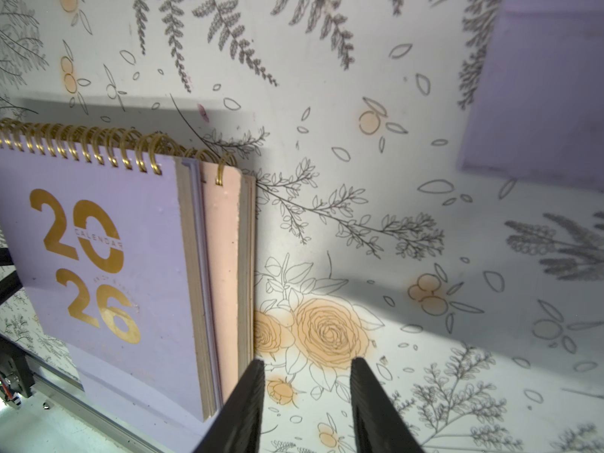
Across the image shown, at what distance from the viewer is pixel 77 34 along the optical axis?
12.9 centimetres

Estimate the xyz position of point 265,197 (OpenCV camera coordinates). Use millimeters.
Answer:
(-16, -12, 117)

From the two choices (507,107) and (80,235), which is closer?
(507,107)

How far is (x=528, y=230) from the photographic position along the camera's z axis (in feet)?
0.28

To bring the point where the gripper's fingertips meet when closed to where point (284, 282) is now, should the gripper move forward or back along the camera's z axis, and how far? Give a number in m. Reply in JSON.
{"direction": "forward", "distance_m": 0.032}

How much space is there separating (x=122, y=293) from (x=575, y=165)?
19.4 cm

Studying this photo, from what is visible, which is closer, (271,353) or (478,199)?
(478,199)

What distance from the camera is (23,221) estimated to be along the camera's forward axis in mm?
148

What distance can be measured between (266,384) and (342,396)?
0.05 m

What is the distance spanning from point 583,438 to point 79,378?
0.38 m

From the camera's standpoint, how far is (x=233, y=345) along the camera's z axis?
13.0 centimetres

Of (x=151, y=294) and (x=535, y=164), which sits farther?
(x=151, y=294)

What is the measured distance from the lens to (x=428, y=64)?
8.1 cm

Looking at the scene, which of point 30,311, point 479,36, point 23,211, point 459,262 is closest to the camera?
point 479,36

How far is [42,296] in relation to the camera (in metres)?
0.17

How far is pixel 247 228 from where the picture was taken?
11.5 centimetres

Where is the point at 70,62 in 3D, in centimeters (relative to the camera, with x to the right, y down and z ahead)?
(-12.3, -8.1, 13.6)

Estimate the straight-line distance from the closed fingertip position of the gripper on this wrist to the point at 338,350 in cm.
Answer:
3.7

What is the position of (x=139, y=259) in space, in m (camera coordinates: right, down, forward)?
(-0.077, 0.015, 0.121)

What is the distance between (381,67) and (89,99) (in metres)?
0.15

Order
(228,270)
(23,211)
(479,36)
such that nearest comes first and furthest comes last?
(479,36)
(228,270)
(23,211)

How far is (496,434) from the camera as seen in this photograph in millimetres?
109

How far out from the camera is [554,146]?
0.244 feet

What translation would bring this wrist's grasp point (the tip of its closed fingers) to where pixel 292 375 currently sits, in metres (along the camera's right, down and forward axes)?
(-0.007, 0.028, 0.050)

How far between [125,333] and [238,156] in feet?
0.39

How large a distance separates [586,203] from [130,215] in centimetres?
16.7

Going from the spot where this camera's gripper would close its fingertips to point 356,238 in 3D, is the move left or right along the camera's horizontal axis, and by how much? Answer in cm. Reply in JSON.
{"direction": "right", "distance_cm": 2.2}
